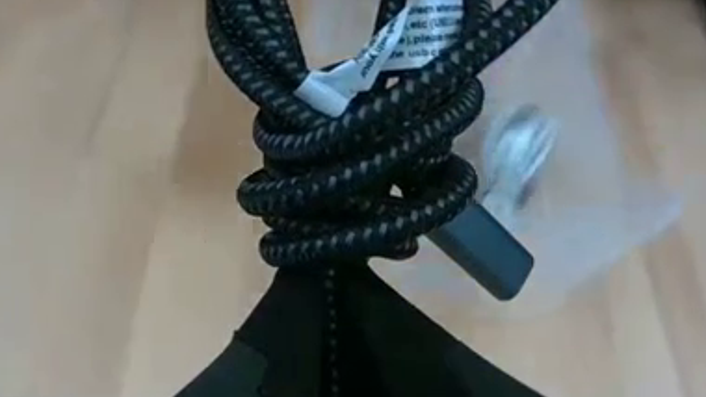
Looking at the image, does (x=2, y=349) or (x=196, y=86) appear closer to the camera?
(x=2, y=349)

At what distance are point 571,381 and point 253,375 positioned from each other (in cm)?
24.0

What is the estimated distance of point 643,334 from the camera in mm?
290

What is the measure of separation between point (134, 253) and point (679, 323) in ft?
0.832

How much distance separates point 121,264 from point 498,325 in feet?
0.573

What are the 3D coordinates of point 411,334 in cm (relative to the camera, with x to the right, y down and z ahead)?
(0.7, 1.7, 7.7)

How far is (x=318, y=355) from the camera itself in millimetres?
72

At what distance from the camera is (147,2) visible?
372 millimetres

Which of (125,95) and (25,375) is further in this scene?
(125,95)

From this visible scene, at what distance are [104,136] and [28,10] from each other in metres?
0.122

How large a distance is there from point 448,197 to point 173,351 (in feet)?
0.614

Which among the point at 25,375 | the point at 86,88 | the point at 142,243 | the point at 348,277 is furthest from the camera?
the point at 86,88

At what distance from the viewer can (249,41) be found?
10.0cm

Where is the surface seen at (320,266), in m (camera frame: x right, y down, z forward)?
(-0.006, 0.011, 0.100)

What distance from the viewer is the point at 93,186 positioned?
0.291 meters

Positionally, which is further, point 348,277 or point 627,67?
point 627,67

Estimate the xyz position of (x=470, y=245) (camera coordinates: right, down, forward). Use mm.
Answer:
(23, 10, 127)

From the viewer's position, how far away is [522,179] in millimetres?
311

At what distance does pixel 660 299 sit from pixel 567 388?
7.0 cm

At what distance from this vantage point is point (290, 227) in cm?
10.3

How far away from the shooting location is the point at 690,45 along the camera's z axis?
1.340 ft

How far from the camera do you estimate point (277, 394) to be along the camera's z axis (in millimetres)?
60

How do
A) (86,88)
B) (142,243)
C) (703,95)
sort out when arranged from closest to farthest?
1. (142,243)
2. (86,88)
3. (703,95)
